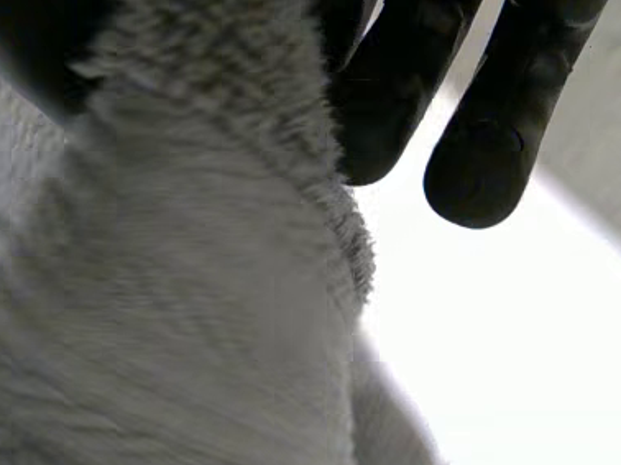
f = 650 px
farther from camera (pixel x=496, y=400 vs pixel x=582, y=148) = Pixel x=582, y=148.
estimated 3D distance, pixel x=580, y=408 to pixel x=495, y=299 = 9 cm.
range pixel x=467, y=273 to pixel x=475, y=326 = 5 cm.
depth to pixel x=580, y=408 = 45 cm.
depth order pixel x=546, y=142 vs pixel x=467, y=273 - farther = Pixel x=546, y=142.
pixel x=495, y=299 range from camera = 47 cm.
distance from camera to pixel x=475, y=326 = 45 cm.
